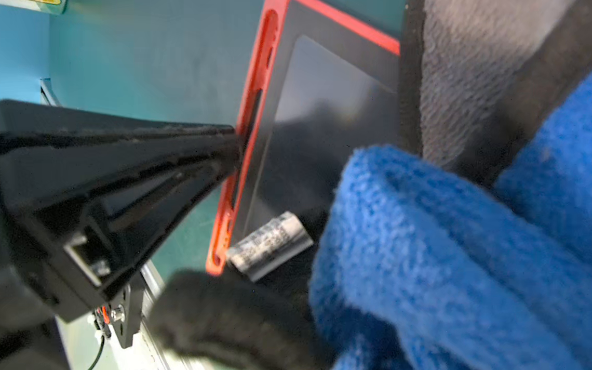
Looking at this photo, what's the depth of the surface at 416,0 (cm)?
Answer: The camera is 8 centimetres from the surface at 416,0.
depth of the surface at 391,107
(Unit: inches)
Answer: The camera is 4 inches from the surface at 391,107.
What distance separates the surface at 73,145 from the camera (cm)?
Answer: I'd estimate 14 centimetres.
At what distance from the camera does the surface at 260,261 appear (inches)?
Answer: About 5 inches from the camera.
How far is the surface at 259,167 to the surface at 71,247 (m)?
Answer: Looks like 0.07 metres.
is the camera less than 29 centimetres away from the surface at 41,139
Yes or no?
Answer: yes
